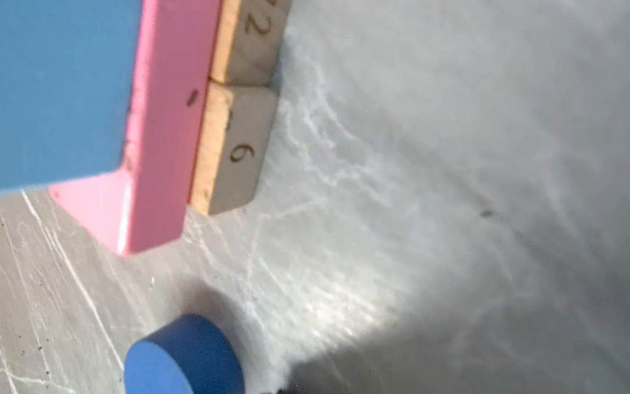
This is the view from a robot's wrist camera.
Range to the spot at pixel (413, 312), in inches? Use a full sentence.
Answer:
The camera is separated from the spot at pixel (413, 312) by 3.1 in.
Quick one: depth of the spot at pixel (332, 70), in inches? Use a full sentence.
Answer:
Along the camera's viewing axis, the spot at pixel (332, 70) is 3.1 in out.
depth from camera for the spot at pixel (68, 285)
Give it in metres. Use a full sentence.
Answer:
The z-distance from the camera to the spot at pixel (68, 285) is 0.152 m.
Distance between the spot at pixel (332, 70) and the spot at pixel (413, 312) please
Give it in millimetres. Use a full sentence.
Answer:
Measured point to point, the spot at pixel (332, 70) and the spot at pixel (413, 312) are 44 mm apart.
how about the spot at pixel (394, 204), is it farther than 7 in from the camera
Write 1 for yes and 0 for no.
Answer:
0
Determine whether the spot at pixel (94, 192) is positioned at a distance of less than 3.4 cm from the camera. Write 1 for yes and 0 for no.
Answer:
0
